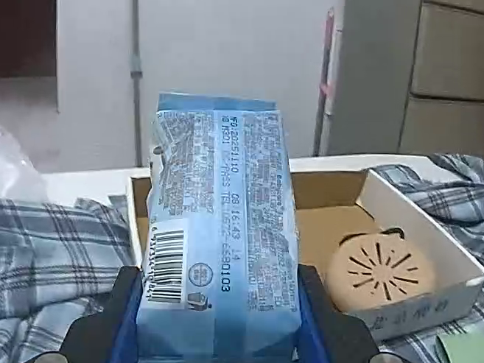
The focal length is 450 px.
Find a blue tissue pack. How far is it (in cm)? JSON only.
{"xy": [219, 303], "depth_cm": 10.5}
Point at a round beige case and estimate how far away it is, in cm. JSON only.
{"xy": [375, 270], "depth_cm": 30.7}
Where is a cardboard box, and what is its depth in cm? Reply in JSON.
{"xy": [334, 204], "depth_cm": 43.9}
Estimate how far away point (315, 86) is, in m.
1.555
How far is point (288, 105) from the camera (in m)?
1.560
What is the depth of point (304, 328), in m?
0.100
